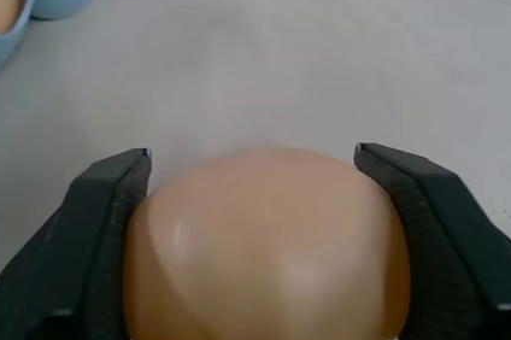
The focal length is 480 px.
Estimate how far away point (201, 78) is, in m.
0.166
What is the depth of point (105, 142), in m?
0.143
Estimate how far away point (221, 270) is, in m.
0.066
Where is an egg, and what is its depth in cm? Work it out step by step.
Location: (266, 265)
Edges: (124, 271), (409, 271)
Apparent size = 409 - 124 = 285 px
Actual size: about 4.3 cm
Depth = focal length * actual size / apparent size = 480 * 4.3 / 285 = 7.2 cm
